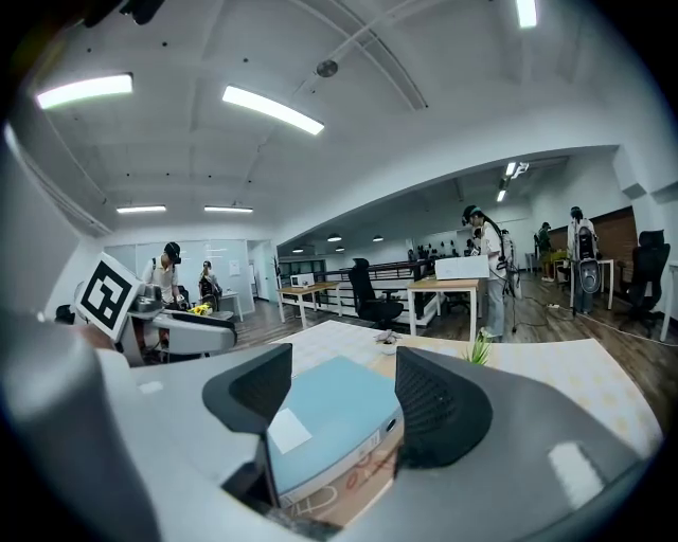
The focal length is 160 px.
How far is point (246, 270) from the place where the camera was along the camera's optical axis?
15.255 ft

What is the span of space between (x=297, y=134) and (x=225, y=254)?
3.862 meters

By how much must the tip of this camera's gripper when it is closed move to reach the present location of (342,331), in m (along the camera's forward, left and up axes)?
(0.643, -0.010, -0.251)

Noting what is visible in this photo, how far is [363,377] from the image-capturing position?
31.7 cm

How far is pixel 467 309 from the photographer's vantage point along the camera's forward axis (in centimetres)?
231.8

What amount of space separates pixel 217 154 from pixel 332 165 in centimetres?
249.6

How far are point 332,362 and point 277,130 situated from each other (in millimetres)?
3575

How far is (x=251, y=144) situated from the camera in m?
2.471

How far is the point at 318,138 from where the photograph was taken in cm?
260.6

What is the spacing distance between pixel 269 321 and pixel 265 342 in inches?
51.01

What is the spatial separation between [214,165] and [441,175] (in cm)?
447.4

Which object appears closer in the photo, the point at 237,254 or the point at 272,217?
the point at 237,254

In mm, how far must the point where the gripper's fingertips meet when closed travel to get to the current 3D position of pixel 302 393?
277

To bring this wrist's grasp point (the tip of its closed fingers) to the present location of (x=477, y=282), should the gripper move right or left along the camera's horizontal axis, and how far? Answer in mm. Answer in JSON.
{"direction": "right", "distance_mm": 1354}

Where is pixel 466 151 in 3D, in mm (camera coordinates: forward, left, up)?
(1463, -1601, 1515)

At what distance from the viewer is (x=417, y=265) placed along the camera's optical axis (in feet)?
7.490

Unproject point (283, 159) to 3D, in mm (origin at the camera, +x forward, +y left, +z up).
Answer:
(3091, 1330, 2503)

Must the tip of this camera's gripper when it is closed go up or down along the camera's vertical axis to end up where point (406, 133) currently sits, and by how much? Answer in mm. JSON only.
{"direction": "up", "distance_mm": 2172}

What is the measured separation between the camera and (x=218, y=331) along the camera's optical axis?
0.142 metres

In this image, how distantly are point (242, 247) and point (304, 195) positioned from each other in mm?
2632

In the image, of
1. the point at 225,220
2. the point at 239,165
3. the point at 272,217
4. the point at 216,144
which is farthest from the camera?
the point at 272,217

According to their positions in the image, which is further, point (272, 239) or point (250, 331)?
point (272, 239)

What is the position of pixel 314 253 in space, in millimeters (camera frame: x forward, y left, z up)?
(5849, 1036, 593)

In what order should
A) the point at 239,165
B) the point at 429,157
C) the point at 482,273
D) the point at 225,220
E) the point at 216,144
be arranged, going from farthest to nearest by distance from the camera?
the point at 225,220, the point at 239,165, the point at 216,144, the point at 429,157, the point at 482,273

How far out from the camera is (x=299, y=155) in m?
3.031

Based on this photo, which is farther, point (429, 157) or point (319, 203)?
point (319, 203)

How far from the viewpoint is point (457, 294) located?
2640 millimetres
